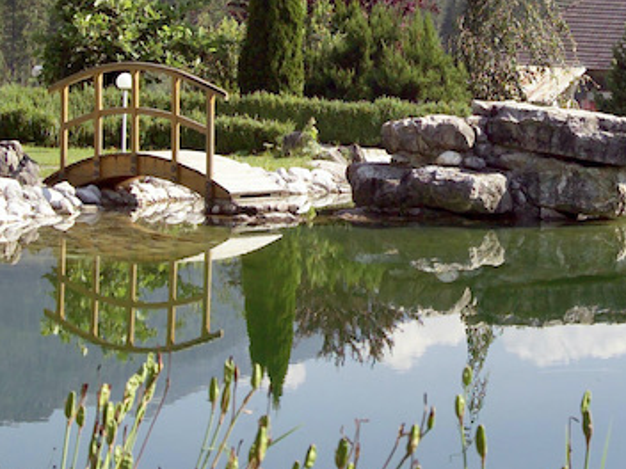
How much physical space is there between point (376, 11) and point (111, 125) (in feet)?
15.0

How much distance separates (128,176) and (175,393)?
6.61m

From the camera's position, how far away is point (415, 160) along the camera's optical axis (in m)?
11.6

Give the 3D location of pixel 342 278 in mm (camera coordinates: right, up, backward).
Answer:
(170, -237, -7939)

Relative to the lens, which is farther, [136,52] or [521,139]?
[136,52]

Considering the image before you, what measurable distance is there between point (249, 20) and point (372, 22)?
5.35 ft

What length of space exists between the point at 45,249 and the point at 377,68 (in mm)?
9381

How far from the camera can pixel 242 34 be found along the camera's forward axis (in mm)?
18854

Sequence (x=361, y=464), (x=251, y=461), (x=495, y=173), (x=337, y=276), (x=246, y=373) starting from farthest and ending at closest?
(x=495, y=173), (x=337, y=276), (x=246, y=373), (x=361, y=464), (x=251, y=461)

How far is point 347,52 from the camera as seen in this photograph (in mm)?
17939

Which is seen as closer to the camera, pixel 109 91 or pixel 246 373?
pixel 246 373

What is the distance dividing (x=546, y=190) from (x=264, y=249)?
3.01m

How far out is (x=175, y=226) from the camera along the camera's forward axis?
10273mm

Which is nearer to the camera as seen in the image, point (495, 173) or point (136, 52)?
point (495, 173)

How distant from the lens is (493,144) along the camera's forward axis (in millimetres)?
11375

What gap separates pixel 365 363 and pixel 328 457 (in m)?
1.58

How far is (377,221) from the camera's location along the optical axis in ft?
35.3

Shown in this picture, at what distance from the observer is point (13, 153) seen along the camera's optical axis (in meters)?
11.7

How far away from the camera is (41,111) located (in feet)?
50.6

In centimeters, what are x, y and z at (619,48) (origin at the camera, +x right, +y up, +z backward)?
(427, 259, -1953)

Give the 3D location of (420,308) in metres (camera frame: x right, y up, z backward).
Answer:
(0.53, -0.36, -6.97)

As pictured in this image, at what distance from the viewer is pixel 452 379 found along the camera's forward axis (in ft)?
17.4

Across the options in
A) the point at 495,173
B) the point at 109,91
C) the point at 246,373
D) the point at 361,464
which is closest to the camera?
the point at 361,464
